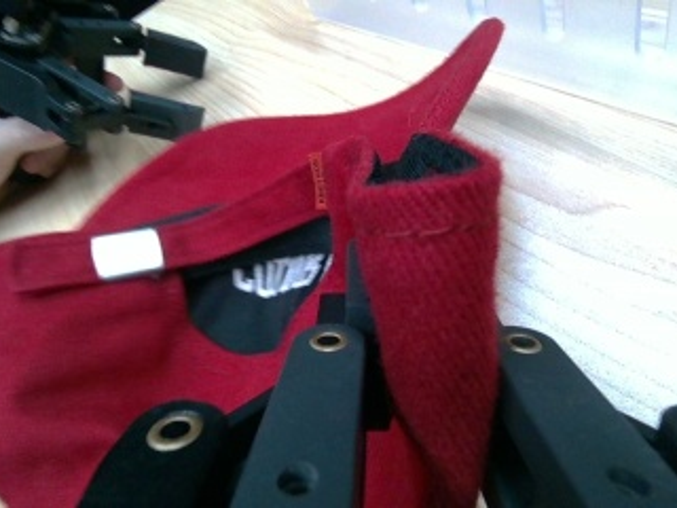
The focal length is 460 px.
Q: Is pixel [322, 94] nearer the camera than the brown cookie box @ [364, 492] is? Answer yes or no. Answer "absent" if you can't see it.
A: absent
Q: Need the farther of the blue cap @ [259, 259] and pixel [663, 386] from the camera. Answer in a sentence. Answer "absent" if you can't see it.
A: absent
Q: Locate the red cap with one point. Answer "absent" if you can't see it.
A: [104, 350]
